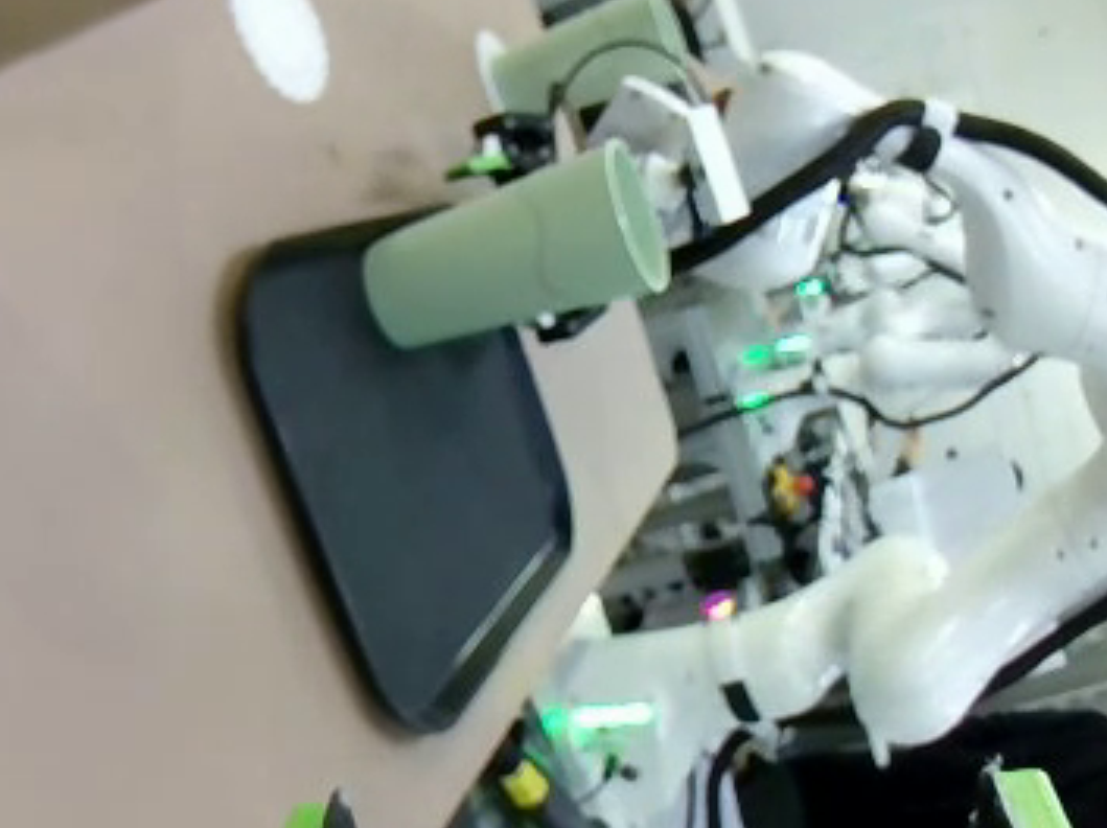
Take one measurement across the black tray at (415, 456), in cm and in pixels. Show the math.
Actual size ≈ 26.3 cm
Edges: (331, 230), (498, 660)
Size in pixels = √((498 - 331)² + (660 - 230)²) = 461 px
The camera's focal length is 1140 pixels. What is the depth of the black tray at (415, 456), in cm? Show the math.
Depth = focal length · actual size / size in pixels = 1140 · 26.3 / 461 = 65.0 cm
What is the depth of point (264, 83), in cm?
58.9
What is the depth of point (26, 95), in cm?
40.6
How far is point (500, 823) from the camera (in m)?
0.923
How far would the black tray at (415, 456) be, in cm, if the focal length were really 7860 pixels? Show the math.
Depth = focal length · actual size / size in pixels = 7860 · 26.3 / 461 = 448.4 cm
